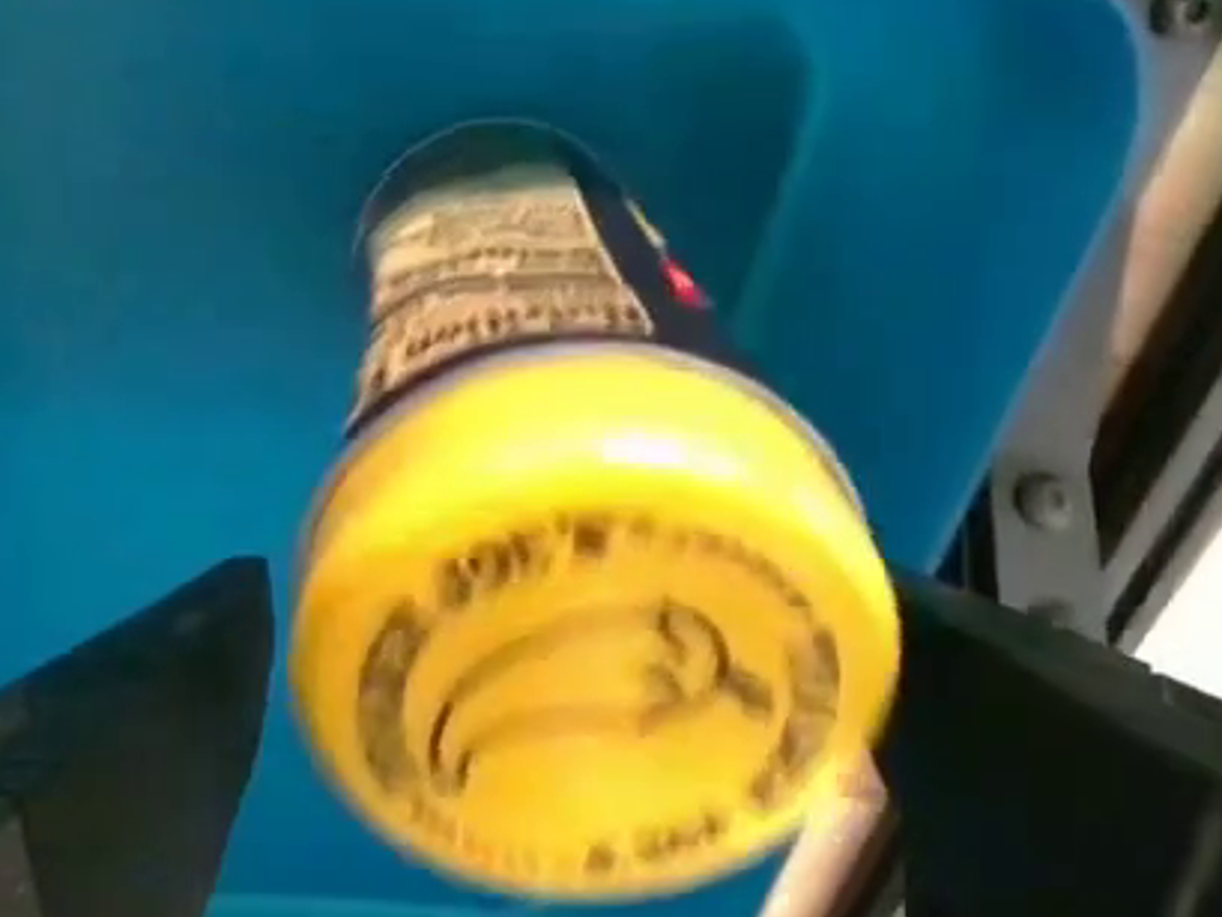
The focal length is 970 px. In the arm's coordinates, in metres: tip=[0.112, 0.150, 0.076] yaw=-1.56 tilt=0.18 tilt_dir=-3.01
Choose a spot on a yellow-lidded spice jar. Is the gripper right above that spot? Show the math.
Yellow-lidded spice jar: at (590, 649)
Spot straight below the gripper: (565, 596)
Gap right in the picture ≈ -0.003 m
Gap up in the picture ≈ 0.021 m, after correcting for the viewing angle (in raw pixels, the point is below the landing spot)
Picture right, in the arm's axes = (cos(yaw), sin(yaw)) = (cos(-1.56), sin(-1.56)) = (0.011, -1.000)
Picture up, in the arm's axes = (-sin(yaw), cos(yaw)) = (1.000, 0.011)
Move = gap right * picture right + gap up * picture up = -0.003 * (0.011, -1.000) + 0.021 * (1.000, 0.011) = (0.021, 0.003) m
Target = tip + move = (0.112, 0.150) + (0.021, 0.003) = (0.133, 0.153) m
Distance to move = sqrt(0.021^2 + 0.003^2) = 0.021 m
Lined up (within 0.02 m)? 0.021 >= 0.02, so no
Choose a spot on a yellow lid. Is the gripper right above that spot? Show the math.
Yellow lid: at (398, 697)
Spot straight below the gripper: (565, 596)
Gap right in the picture ≈ -0.017 m
Gap up in the picture ≈ 0.017 m, after correcting for the viewing angle (in raw pixels, the point is below the landing spot)
Picture right, in the arm's axes = (cos(yaw), sin(yaw)) = (cos(-1.56), sin(-1.56)) = (0.011, -1.000)
Picture up, in the arm's axes = (-sin(yaw), cos(yaw)) = (1.000, 0.011)
Move = gap right * picture right + gap up * picture up = -0.017 * (0.011, -1.000) + 0.017 * (1.000, 0.011) = (0.017, 0.017) m
Target = tip + move = (0.112, 0.150) + (0.017, 0.017) = (0.129, 0.167) m
Distance to move = sqrt(0.017^2 + 0.017^2) = 0.024 m
Lined up (within 0.02 m)? 0.024 >= 0.02, so no
